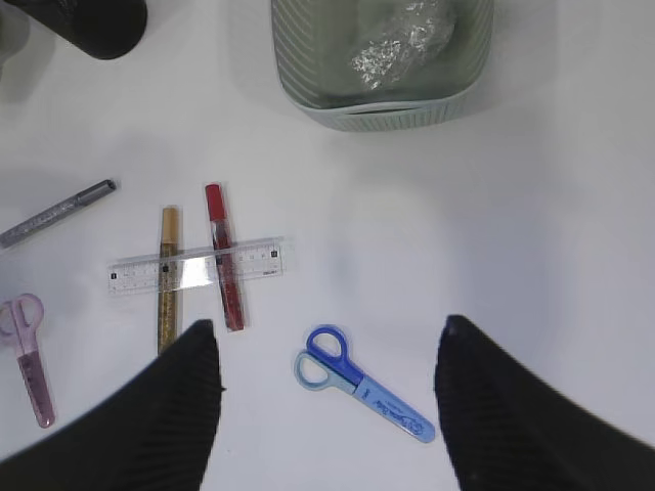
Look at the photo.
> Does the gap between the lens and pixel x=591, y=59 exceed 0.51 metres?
No.
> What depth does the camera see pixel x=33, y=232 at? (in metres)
0.49
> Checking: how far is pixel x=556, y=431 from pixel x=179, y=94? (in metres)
0.47
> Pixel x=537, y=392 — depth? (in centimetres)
8
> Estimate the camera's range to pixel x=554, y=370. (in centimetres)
38
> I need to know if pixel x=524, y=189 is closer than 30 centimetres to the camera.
No.
